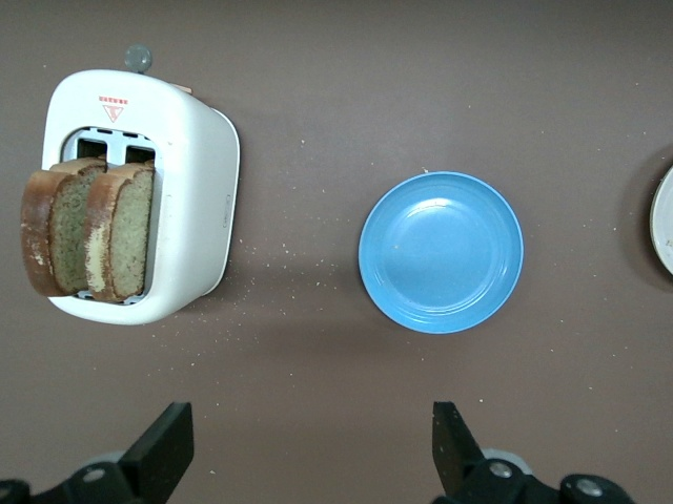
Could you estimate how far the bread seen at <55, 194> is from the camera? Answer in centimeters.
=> About 28.5 centimeters.
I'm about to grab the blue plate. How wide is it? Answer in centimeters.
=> That'd be about 19.9 centimeters.
